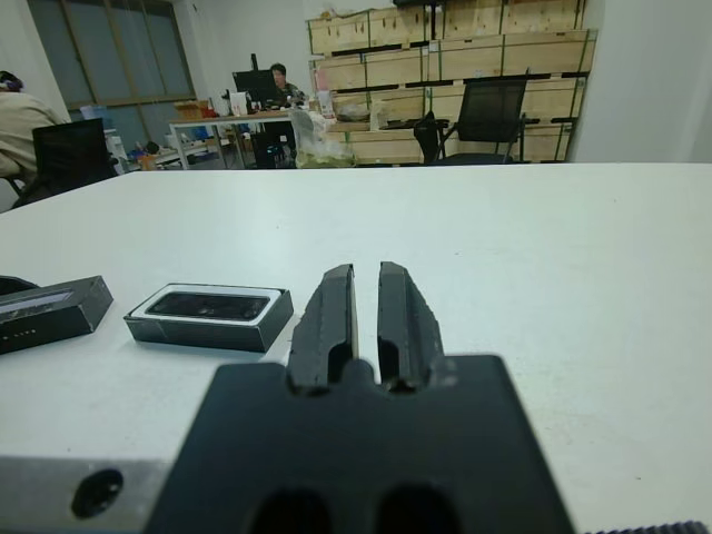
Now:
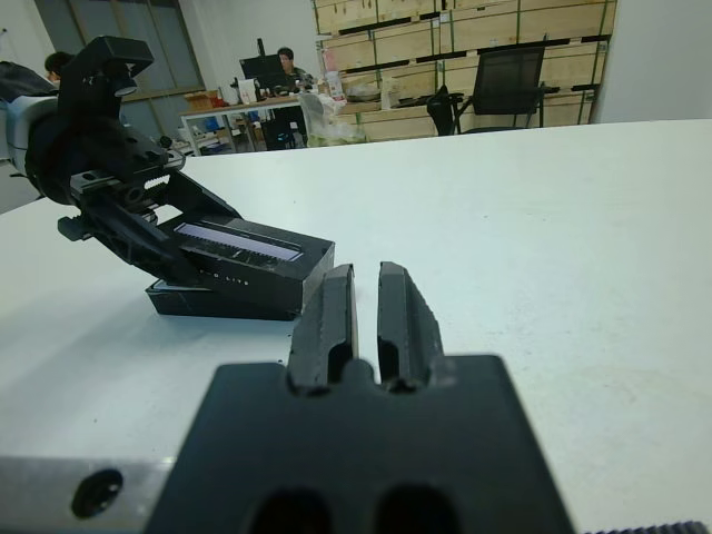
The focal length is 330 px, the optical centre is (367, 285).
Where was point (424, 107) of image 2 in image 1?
[411, 130]
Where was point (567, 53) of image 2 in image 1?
[548, 87]
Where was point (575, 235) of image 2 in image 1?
[536, 277]
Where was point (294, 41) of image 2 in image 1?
[287, 58]
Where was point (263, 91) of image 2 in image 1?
[254, 104]
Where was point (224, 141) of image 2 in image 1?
[212, 150]
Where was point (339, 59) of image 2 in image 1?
[331, 79]
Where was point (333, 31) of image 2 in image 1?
[326, 52]
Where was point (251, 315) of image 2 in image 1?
[228, 346]
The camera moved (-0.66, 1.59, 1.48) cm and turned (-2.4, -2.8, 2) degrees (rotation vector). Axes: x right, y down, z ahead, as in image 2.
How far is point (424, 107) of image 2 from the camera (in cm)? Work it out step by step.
In image 1: (411, 130)
Lens distortion: small
With the camera's turn undone = (411, 130) rotated by (2.4, 2.8, -2) degrees = (423, 110)
Shift in y = 110 - 107 = 3 px, too small to triangulate
Depth: about 255.7 cm
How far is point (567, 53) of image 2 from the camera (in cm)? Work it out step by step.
In image 1: (548, 87)
Lens distortion: small
With the camera's turn undone = (548, 87) rotated by (2.4, 2.8, -2) degrees = (567, 55)
Shift in y = 55 - 53 = 2 px, too small to triangulate
Depth: about 225.9 cm
